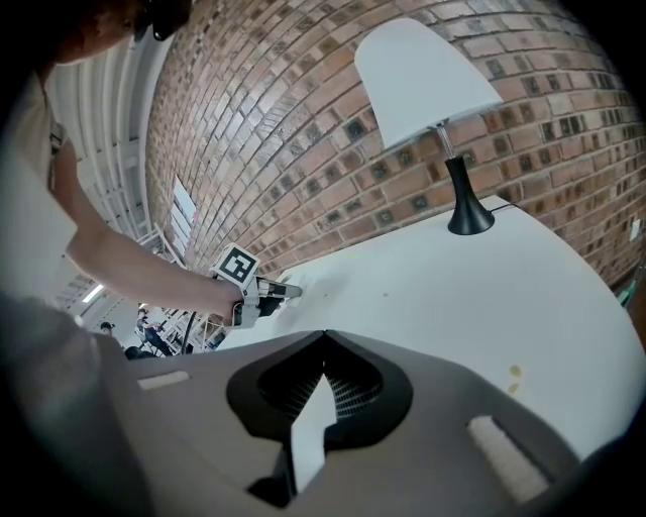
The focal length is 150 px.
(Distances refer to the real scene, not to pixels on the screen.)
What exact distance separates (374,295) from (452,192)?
0.328 m

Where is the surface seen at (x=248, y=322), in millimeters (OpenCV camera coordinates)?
(-149, 129, 270)

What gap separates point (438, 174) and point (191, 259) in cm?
205.1

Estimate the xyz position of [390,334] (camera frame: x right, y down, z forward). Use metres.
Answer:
(0.085, 0.099, 0.175)

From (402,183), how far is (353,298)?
30.9cm

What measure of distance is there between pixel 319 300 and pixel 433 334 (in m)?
0.242

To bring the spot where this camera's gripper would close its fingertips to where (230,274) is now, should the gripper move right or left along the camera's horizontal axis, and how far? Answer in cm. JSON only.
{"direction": "left", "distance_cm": 16.1}

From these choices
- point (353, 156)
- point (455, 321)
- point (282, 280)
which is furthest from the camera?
point (282, 280)

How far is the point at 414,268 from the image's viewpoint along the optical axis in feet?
0.815

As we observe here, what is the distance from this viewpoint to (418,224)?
36.2 centimetres

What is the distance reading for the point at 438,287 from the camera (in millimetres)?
186

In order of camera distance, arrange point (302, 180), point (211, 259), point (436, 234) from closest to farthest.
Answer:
point (436, 234), point (302, 180), point (211, 259)

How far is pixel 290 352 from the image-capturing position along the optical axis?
0.239ft

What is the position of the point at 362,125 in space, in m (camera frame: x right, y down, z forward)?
(0.095, -0.322, 0.298)

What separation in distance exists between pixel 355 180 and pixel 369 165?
0.055 m

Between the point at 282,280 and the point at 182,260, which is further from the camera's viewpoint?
the point at 182,260

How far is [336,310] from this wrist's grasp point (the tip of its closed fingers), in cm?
18.0

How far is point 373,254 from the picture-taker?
36.9 centimetres

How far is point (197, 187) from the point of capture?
2.195ft

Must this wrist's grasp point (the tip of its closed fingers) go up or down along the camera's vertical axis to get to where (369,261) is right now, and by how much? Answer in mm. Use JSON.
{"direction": "up", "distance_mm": 44}

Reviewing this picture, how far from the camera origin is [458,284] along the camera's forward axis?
166 millimetres

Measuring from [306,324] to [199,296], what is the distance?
0.209 metres

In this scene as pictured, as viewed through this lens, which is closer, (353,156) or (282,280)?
(353,156)

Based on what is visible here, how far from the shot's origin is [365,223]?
444 mm

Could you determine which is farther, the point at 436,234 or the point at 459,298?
the point at 436,234

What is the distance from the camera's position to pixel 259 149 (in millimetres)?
431

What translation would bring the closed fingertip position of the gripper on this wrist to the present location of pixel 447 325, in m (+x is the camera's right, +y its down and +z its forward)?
(0.147, 0.024, 0.030)
